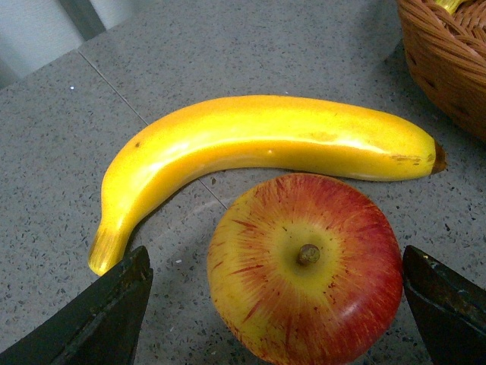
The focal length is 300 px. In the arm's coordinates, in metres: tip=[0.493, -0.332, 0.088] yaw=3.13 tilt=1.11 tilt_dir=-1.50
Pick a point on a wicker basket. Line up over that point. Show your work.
Wicker basket: pixel (444, 43)
Spot straight below the gripper: (269, 251)
Offset right in the picture: about 0.084 m
Offset up in the picture: about 0.094 m
Picture right, in the arm's axes = (cos(yaw), sin(yaw)) = (cos(3.13), sin(3.13)) = (-1.000, 0.012)
Picture up, in the arm's axes = (-sin(yaw), cos(yaw)) = (-0.012, -1.000)
Move = offset right * picture right + offset up * picture up = 0.084 * (-1.000, 0.012) + 0.094 * (-0.012, -1.000) = (-0.085, -0.093) m
Target = tip + move = (0.493, -0.332) + (-0.085, -0.093) = (0.408, -0.425) m
Distance to move = sqrt((-0.085)^2 + (-0.093)^2) = 0.126 m
Lined up to begin with (within 0.02 m)? 0.126 >= 0.02, so no
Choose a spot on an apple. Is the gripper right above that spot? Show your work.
Apple: pixel (304, 258)
Spot straight below the gripper: (269, 251)
Offset right in the picture: about 0.011 m
Offset up in the picture: about -0.006 m
Picture right, in the arm's axes = (cos(yaw), sin(yaw)) = (cos(3.13), sin(3.13)) = (-1.000, 0.012)
Picture up, in the arm's axes = (-sin(yaw), cos(yaw)) = (-0.012, -1.000)
Move = offset right * picture right + offset up * picture up = 0.011 * (-1.000, 0.012) + (-0.006) * (-0.012, -1.000) = (-0.011, 0.006) m
Target = tip + move = (0.493, -0.332) + (-0.011, 0.006) = (0.482, -0.326) m
Distance to move = sqrt((-0.011)^2 + 0.006^2) = 0.013 m
Lined up (within 0.02 m)? 0.013 < 0.02, so yes
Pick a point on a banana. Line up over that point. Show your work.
Banana: pixel (323, 137)
Spot straight below the gripper: (269, 251)
Offset right in the picture: about 0.028 m
Offset up in the picture: about 0.068 m
Picture right, in the arm's axes = (cos(yaw), sin(yaw)) = (cos(3.13), sin(3.13)) = (-1.000, 0.012)
Picture up, in the arm's axes = (-sin(yaw), cos(yaw)) = (-0.012, -1.000)
Move = offset right * picture right + offset up * picture up = 0.028 * (-1.000, 0.012) + 0.068 * (-0.012, -1.000) = (-0.029, -0.068) m
Target = tip + move = (0.493, -0.332) + (-0.029, -0.068) = (0.464, -0.400) m
Distance to move = sqrt((-0.029)^2 + (-0.068)^2) = 0.074 m
Lined up to begin with (within 0.02 m)? 0.074 >= 0.02, so no
